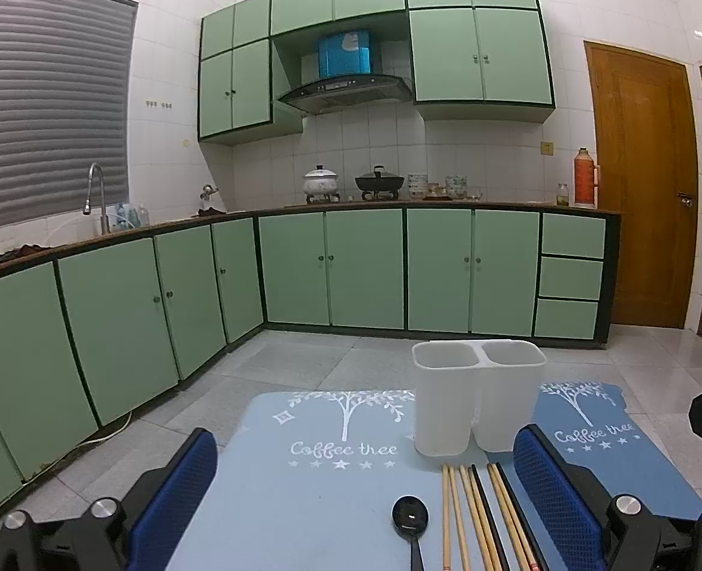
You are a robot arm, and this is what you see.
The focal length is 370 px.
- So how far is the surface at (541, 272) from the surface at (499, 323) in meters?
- 0.37 m
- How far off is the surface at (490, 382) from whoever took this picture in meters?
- 0.37 m
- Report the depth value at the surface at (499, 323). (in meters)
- 1.93 m
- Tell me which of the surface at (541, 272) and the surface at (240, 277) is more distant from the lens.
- the surface at (240, 277)
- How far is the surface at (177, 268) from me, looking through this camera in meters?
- 1.61 m
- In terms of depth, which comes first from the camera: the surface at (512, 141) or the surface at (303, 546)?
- the surface at (303, 546)
